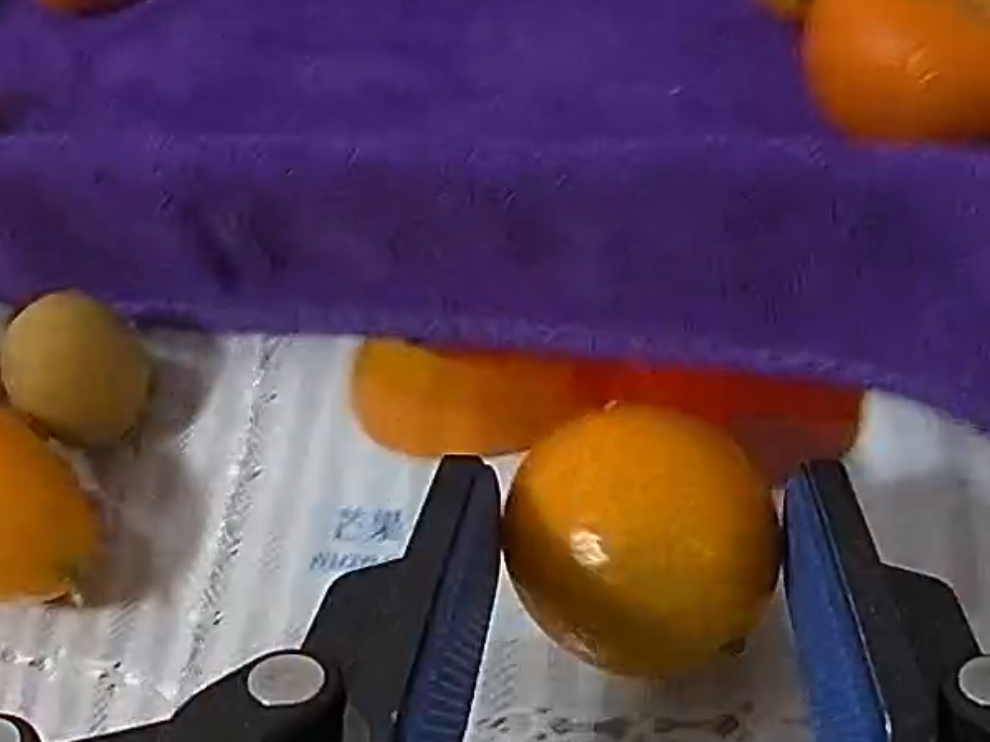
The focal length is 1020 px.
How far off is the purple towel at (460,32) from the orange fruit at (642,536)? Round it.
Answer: 14 cm
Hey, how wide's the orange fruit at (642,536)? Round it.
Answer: 3 cm
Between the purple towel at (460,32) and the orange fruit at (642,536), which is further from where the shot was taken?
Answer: the purple towel
